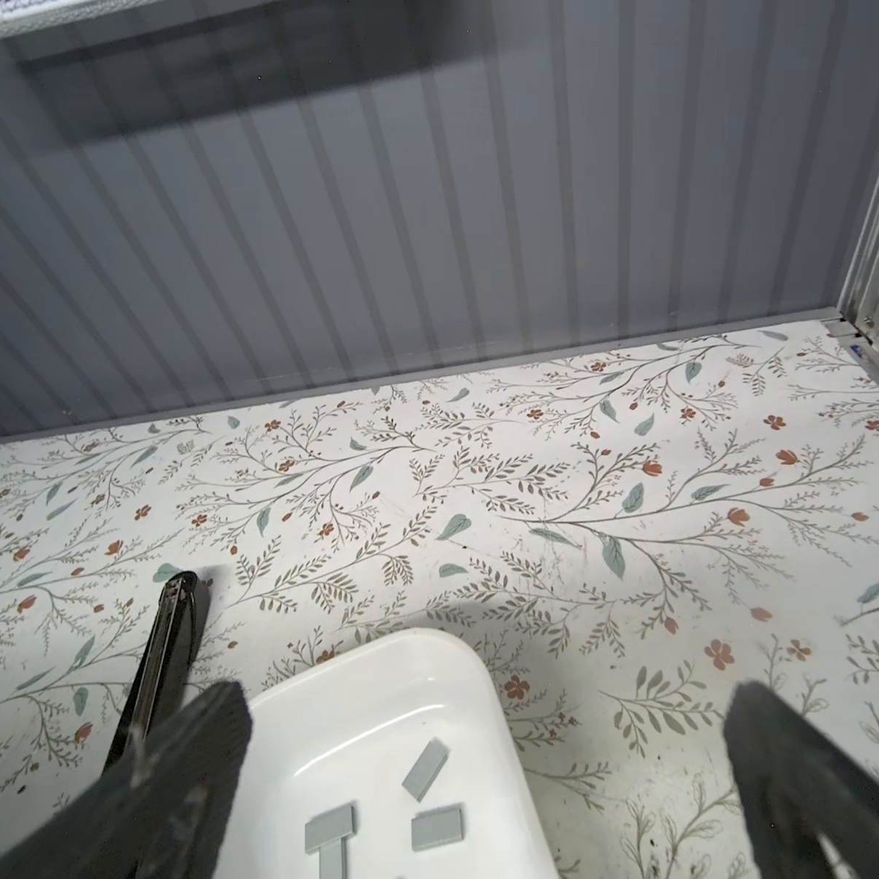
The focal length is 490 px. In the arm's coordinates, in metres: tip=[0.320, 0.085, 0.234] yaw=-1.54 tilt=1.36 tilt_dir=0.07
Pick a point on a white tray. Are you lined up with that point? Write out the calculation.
White tray: at (346, 724)
Where the gripper would land if lowered straight down: below the picture
Error right in the picture ~ -0.118 m
Error up in the picture ~ 0.086 m
Picture right, in the arm's axes = (cos(yaw), sin(yaw)) = (cos(-1.54), sin(-1.54)) = (0.031, -1.000)
Picture up, in the arm's axes = (-sin(yaw), cos(yaw)) = (1.000, 0.031)
Move = error right * picture right + error up * picture up = -0.118 * (0.031, -1.000) + 0.086 * (1.000, 0.031) = (0.082, 0.121) m
Goal = tip + move = (0.320, 0.085) + (0.082, 0.121) = (0.402, 0.206) m
Distance to move = sqrt(0.082**2 + 0.121**2) = 0.146 m
Lined up (within 0.02 m)? 0.146 >= 0.02, so no
